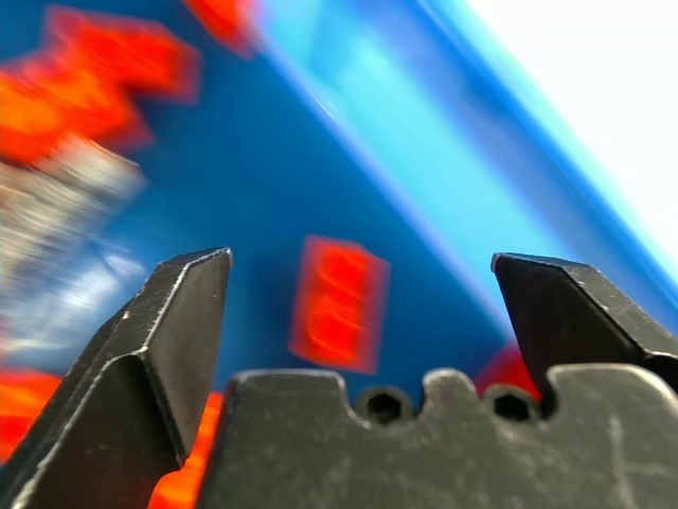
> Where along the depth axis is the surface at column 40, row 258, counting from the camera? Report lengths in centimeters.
roughly 12.5cm
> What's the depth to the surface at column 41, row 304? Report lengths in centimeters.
roughly 12.6cm
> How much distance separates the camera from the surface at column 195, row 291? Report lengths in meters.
roughly 0.077m
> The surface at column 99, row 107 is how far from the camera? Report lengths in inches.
roughly 5.1in
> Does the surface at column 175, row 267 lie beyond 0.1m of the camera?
no
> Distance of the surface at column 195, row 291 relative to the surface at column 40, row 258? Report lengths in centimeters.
roughly 8.0cm
